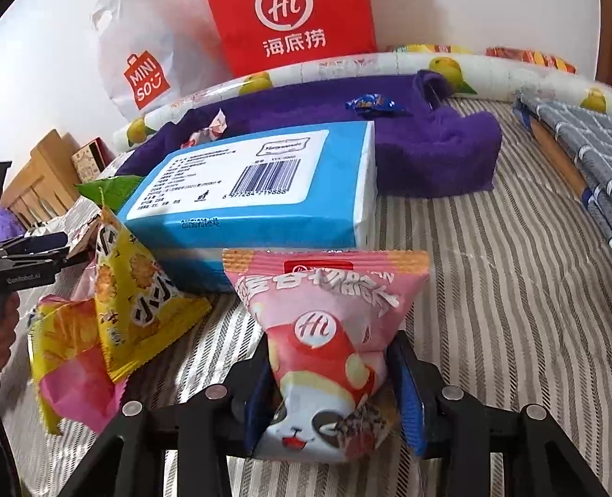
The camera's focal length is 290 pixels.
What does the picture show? It shows a black gripper at a pink snack bag, with other packets, bags and cloths around it.
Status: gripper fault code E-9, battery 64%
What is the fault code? The fault code is E-9.
how far away is the blue tissue pack at (255, 188) from the camera in this shot
(Unit: cm) 12.6 centimetres
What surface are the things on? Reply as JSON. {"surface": "striped cloth"}
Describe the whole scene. A black gripper is around a pink snack bag on a striped cloth, with a blue pack and yellow snack packets nearby. Behind them are a purple cloth, a lemon-print roll, and white and red bags. Part of another black device shows at the left edge.
